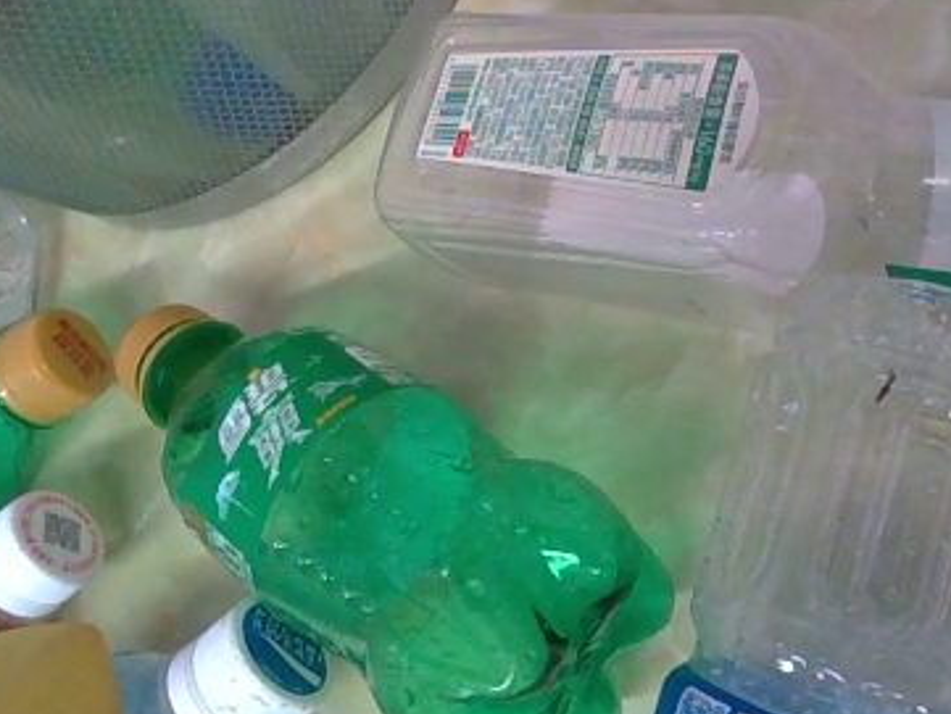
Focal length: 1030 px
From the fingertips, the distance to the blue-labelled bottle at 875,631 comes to 7.7 cm.
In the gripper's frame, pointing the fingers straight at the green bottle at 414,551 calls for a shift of 3.8 cm left and 6.0 cm down.
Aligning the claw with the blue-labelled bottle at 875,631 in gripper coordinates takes 4.0 cm right and 4.4 cm down.
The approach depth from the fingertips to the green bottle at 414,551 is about 8.5 cm.
